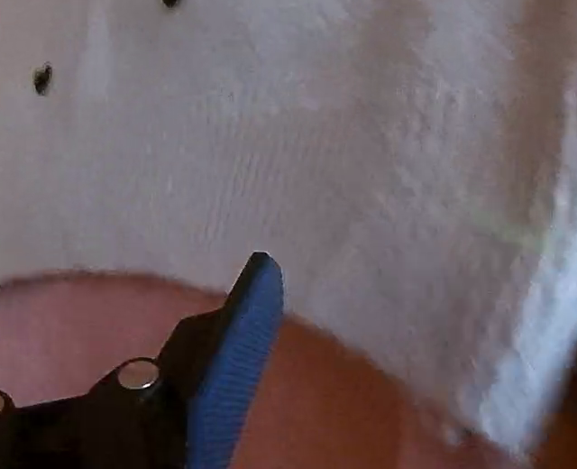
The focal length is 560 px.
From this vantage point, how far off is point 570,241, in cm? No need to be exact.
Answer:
8 cm.
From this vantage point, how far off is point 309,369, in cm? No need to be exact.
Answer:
14 cm.
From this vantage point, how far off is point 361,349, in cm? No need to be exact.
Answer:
13 cm.
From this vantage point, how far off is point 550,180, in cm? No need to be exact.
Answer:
9 cm.
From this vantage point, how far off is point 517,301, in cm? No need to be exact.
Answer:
9 cm.
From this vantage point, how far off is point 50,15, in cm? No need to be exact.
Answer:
28 cm.
